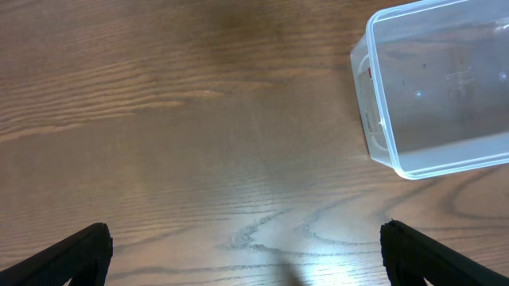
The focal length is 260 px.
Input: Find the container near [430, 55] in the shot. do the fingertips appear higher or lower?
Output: lower
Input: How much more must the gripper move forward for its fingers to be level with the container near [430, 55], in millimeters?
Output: 315
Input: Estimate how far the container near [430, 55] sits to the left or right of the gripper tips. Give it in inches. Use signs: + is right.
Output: +9.9
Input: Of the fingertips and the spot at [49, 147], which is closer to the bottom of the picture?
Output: the fingertips
